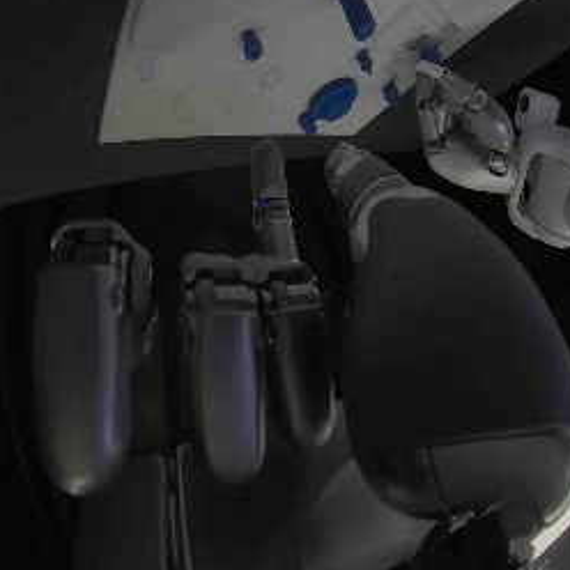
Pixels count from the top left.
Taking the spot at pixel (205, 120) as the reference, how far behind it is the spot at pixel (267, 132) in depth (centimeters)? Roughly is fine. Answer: about 8cm
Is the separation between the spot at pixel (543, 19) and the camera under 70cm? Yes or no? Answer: yes
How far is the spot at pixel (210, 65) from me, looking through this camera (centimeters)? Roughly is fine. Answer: about 21cm
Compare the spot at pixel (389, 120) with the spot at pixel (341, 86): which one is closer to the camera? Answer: the spot at pixel (341, 86)
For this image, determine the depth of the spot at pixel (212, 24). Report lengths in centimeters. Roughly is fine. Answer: about 16cm
